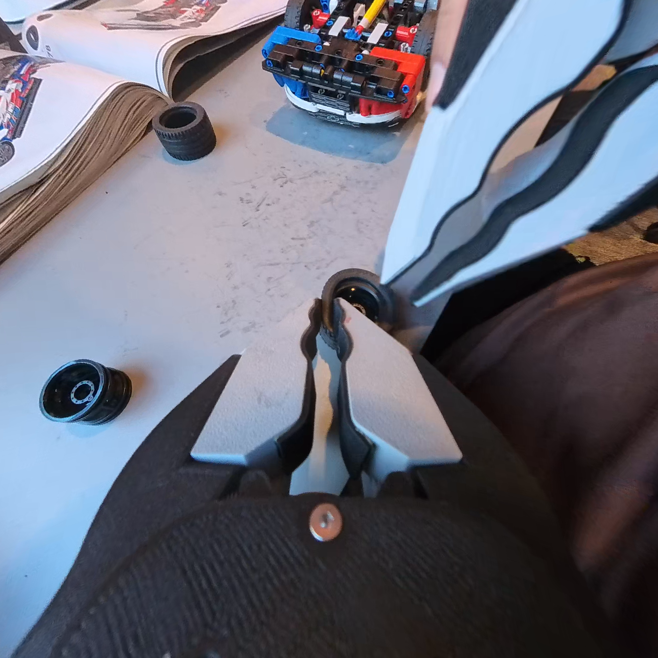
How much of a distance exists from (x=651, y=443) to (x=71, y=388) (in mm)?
237

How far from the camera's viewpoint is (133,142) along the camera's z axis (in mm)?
242

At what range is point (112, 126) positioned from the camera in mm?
223

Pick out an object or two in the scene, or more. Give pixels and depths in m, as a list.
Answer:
- open instruction booklet (71, 117): 0.212 m
- black rubber tyre (350, 276): 0.148 m
- loose tyre (185, 131): 0.212 m

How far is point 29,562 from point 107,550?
0.137 metres

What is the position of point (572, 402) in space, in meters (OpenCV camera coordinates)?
(0.091, 0.028, 0.104)

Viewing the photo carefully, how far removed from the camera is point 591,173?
0.083 m

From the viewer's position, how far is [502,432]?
0.389ft

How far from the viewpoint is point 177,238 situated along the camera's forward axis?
0.649 feet

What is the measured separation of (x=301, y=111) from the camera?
251 mm

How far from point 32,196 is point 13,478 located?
0.185 m

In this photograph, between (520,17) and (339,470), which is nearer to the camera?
(520,17)

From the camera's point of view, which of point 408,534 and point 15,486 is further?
point 15,486

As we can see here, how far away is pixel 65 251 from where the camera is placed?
7.77 inches

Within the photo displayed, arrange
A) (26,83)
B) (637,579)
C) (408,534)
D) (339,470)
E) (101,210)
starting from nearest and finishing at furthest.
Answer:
(408,534) → (637,579) → (339,470) → (101,210) → (26,83)

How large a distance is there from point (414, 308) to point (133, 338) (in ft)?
0.561

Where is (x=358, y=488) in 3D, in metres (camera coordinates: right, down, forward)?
(0.014, 0.075, 0.130)

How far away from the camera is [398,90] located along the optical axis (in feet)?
0.616
